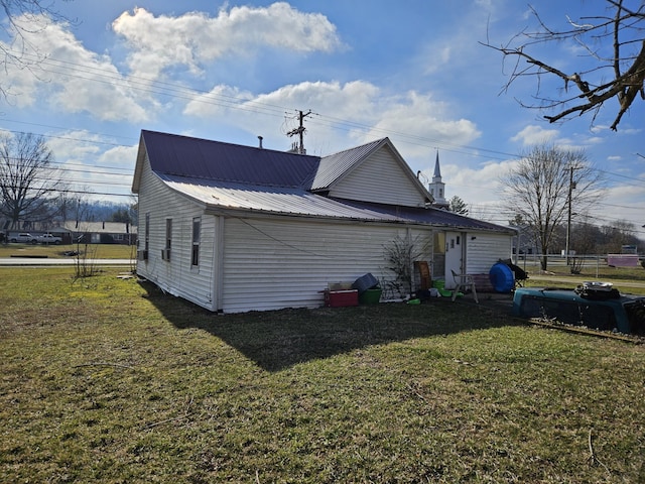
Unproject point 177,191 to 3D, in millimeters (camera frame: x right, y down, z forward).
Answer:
(-3658, -1287, 9594)

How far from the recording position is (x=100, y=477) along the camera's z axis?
275 cm

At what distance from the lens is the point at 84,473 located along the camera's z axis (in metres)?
2.80

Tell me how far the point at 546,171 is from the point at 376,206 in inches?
916

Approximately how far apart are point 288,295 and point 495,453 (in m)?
6.97

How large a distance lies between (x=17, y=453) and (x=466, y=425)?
387 centimetres

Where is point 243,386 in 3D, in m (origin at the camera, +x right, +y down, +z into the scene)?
(-0.93, 1.71, 4.48)

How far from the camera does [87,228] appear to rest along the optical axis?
59.9 meters

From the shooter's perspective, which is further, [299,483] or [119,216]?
[119,216]

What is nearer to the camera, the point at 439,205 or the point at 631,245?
the point at 439,205

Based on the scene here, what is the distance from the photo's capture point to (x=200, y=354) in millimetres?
5707

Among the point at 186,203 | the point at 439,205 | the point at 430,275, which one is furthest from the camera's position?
the point at 439,205

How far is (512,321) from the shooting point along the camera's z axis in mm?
9008

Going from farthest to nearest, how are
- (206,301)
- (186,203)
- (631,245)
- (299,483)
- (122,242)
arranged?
(122,242)
(631,245)
(186,203)
(206,301)
(299,483)

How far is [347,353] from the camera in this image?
587cm

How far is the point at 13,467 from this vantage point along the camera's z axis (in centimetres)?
285

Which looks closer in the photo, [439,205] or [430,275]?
[430,275]

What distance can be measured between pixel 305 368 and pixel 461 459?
245 centimetres

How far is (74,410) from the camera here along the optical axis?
3.79 metres

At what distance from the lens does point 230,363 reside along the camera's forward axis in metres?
5.31

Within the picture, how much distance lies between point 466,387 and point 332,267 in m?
6.24

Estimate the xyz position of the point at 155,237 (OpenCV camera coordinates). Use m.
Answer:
(-6.28, -0.17, 14.29)

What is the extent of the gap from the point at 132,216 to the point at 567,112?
79.7 meters
